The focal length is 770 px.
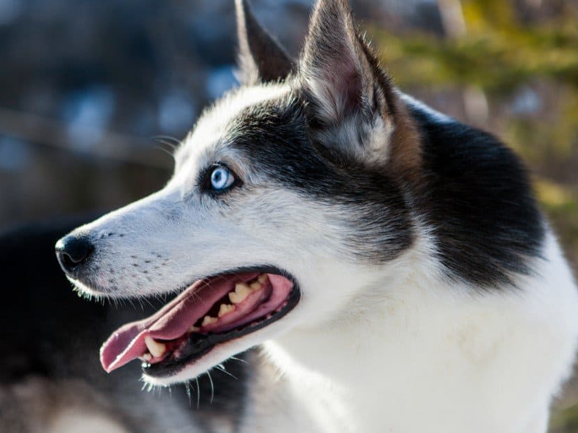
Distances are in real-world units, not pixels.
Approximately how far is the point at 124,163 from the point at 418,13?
5.25 metres

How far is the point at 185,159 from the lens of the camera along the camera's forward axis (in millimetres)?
2042

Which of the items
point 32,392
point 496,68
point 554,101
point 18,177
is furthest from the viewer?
point 18,177

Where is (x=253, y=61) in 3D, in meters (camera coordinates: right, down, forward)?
(-0.11, -0.48, 2.37)

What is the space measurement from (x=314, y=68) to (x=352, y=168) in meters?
0.26

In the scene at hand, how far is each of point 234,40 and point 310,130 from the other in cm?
814

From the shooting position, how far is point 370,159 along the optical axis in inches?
73.3

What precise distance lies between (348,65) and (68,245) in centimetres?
76

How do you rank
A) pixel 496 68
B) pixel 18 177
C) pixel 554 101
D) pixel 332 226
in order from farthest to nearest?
pixel 18 177 → pixel 554 101 → pixel 496 68 → pixel 332 226

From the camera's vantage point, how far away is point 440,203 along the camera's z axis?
74.5 inches

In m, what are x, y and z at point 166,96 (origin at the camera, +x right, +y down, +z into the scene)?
(-1.67, -1.65, 10.52)

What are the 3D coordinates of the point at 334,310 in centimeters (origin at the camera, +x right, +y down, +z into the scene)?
(11, 22, 180)

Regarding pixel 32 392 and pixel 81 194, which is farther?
pixel 81 194

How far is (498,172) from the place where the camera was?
6.54 feet

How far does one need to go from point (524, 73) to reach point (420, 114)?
1847 millimetres

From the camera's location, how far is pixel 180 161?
2.07 meters

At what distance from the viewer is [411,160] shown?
6.20 feet

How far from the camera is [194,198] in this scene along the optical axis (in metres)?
1.86

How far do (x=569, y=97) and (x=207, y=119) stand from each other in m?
3.02

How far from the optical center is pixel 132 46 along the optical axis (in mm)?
11142

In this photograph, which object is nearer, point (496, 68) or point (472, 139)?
point (472, 139)

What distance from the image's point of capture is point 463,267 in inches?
71.6

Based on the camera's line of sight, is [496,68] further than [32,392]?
Yes
